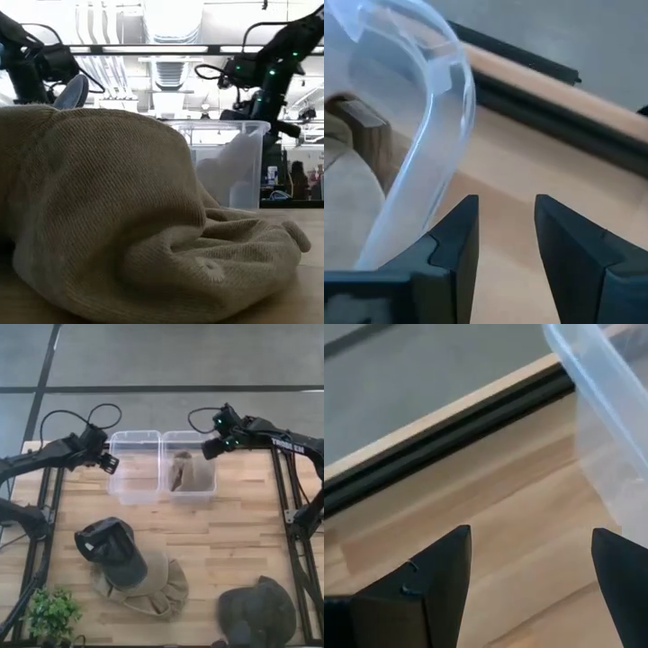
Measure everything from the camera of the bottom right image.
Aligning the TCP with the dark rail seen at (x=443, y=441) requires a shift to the left.
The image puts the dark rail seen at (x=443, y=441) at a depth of 10 in.
